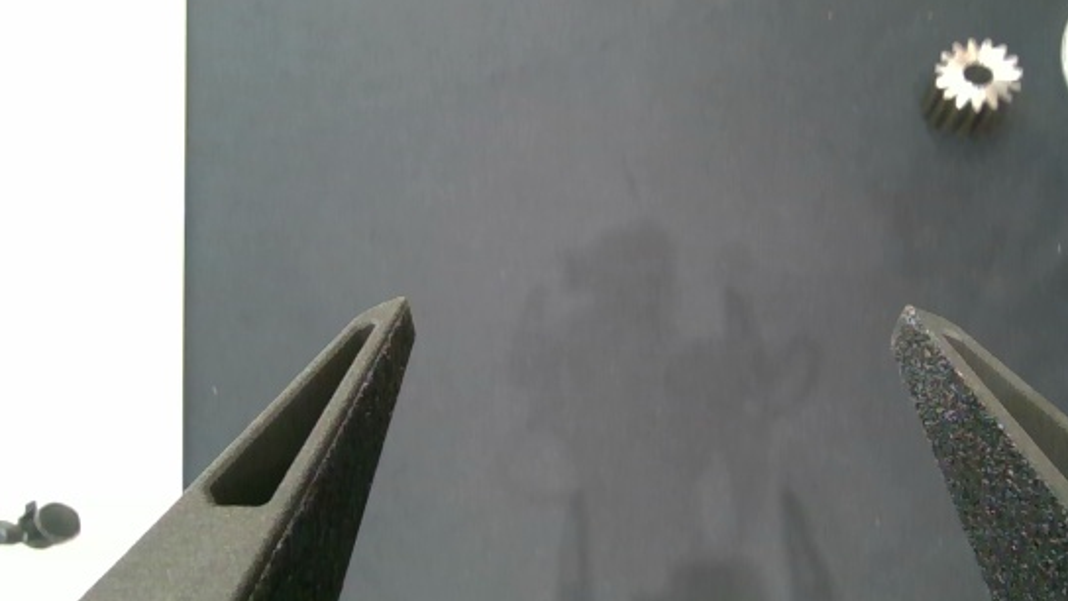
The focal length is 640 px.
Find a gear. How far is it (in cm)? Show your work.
Position in the image: (974, 89)
Endpoints: (937, 74), (1010, 100)
Apparent size = √((1010 − 937)² + (100 − 74)²) = 77 px
True size ≈ 3.8 cm
Distance = focal length × true size ÷ apparent size = 640 × 3.8 ÷ 77 = 31.6 cm
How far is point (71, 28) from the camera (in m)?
0.46
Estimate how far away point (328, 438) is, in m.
0.09
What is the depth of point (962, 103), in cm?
32.3
